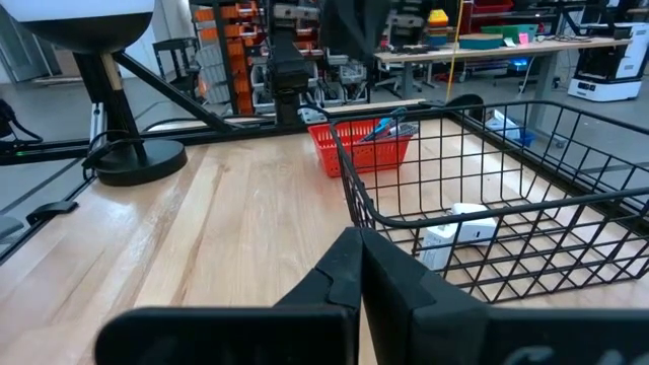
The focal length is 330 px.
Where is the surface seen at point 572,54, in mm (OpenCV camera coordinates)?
(2750, -1439, 3606)

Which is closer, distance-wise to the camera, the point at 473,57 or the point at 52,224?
the point at 52,224

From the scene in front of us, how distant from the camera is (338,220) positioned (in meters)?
0.422

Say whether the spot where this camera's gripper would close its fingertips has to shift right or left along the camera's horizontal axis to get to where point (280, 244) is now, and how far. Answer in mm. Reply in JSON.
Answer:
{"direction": "left", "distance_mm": 64}

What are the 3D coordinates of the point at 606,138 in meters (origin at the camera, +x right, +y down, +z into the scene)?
(2.335, -0.374, 2.687)

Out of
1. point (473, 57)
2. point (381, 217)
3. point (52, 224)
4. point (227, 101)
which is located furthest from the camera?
point (227, 101)

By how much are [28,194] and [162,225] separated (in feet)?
8.583

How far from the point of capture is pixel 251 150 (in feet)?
2.165

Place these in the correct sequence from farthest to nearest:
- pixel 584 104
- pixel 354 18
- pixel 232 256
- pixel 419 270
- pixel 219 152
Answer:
pixel 584 104
pixel 219 152
pixel 232 256
pixel 354 18
pixel 419 270

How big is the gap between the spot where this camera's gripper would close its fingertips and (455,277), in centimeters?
25.3

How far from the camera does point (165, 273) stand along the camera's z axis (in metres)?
0.352

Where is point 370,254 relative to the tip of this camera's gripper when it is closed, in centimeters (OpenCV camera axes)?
(0.1, 0.0, -2.5)

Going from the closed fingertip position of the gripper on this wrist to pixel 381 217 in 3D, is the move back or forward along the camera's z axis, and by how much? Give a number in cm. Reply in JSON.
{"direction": "forward", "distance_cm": 9.5}

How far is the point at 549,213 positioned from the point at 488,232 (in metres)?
0.116

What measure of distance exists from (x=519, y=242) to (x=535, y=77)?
409.2 cm

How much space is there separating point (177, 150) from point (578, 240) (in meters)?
0.618

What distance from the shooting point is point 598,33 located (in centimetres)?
339.8

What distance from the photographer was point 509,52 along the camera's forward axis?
2.320 metres

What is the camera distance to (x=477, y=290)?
11.98 inches

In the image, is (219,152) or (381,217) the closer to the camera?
(381,217)

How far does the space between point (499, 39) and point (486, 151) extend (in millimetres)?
2338

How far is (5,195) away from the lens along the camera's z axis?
8.197 feet

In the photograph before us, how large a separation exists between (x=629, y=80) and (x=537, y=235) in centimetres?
448.8

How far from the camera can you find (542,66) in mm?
3069

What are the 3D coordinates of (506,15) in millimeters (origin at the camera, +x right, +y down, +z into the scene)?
(2016, -1869, 3610)

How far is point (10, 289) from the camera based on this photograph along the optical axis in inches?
13.51
